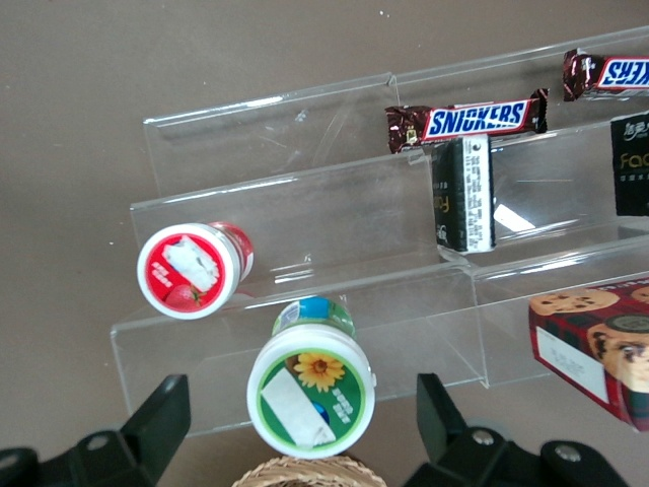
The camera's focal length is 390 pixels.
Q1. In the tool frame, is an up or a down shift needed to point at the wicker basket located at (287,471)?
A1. down

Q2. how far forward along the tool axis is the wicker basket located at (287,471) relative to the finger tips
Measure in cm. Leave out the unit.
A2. 18.8

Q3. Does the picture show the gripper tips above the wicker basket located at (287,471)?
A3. yes

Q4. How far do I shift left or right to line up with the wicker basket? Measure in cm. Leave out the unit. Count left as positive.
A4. 3.1

